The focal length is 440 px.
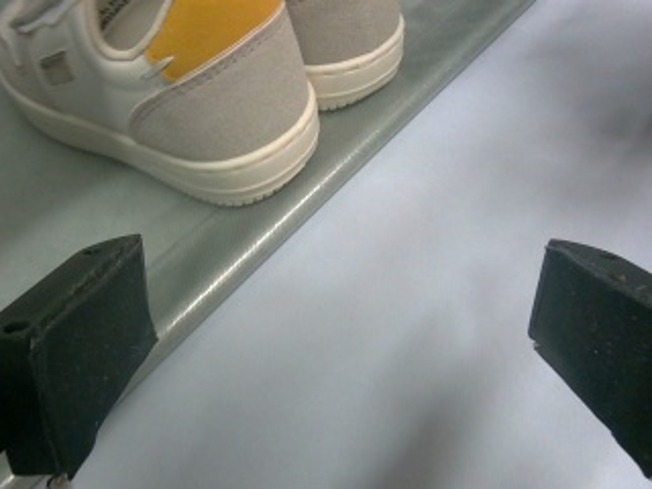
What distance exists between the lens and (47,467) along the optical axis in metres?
0.065

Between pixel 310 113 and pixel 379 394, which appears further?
pixel 310 113

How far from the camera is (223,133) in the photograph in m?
0.133

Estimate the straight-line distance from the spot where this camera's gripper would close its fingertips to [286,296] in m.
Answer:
0.036

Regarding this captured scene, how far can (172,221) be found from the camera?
160mm

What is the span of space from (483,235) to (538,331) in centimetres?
6.3

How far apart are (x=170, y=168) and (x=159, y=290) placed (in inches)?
1.66

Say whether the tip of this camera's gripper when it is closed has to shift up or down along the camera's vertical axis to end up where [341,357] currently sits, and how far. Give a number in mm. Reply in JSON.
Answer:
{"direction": "down", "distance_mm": 26}

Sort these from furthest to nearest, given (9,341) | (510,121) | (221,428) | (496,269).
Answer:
(510,121) → (496,269) → (221,428) → (9,341)

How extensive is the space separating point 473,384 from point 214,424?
7.4 cm

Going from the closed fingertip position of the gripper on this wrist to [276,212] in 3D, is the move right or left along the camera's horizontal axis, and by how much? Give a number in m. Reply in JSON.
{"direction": "left", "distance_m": 0.021}

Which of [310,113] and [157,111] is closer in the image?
[157,111]

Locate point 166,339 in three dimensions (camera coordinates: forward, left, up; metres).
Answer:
(0.134, 0.050, -0.029)

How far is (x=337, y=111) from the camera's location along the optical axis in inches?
7.33

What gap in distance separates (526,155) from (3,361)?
0.174m

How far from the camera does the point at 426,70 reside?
0.195 m

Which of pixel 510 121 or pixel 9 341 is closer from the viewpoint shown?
pixel 9 341

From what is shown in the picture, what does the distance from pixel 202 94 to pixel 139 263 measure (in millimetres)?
57

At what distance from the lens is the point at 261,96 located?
134 millimetres

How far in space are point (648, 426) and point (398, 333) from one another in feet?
0.235

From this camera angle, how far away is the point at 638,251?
5.84 inches

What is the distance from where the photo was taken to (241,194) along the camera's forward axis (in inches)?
5.98

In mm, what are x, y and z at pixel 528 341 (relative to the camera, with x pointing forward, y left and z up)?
(134, -60, -29)

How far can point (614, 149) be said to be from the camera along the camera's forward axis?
0.173 metres

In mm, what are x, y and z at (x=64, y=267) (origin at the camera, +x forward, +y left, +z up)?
(80, 49, -4)

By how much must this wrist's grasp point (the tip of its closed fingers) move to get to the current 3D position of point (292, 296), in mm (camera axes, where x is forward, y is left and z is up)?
(31, 14, -9)

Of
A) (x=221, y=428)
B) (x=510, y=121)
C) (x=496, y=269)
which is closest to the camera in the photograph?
(x=221, y=428)
